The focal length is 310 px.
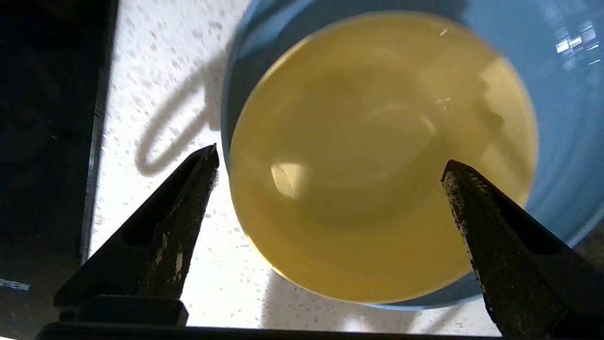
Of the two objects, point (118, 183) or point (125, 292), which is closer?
point (125, 292)

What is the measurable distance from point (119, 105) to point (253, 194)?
0.094 m

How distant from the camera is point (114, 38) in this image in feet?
0.502

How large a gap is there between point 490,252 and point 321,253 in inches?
2.86

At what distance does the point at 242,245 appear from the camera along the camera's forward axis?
0.194 m

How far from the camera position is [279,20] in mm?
144

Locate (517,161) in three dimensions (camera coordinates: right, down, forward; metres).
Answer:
(0.093, -0.005, 0.131)

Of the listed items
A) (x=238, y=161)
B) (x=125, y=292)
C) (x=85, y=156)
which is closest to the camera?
(x=125, y=292)

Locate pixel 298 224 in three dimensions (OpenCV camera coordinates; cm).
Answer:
(-0.2, 2.5, 15.1)

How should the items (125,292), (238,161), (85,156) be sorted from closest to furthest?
(125,292) → (238,161) → (85,156)

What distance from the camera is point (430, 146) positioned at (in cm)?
15.1

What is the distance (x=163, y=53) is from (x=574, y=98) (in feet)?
0.714

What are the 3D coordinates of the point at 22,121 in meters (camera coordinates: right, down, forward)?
(-0.147, -0.028, 0.161)

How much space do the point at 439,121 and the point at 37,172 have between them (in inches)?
8.50

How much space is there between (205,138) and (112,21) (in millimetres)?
71

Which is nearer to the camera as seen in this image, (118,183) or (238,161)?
(238,161)

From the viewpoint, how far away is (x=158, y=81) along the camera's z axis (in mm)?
162

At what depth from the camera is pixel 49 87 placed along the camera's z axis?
15.7 centimetres

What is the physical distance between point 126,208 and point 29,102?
0.073 metres

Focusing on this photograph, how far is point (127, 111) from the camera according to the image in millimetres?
166

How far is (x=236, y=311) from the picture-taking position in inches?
8.25

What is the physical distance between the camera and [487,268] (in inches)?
3.59
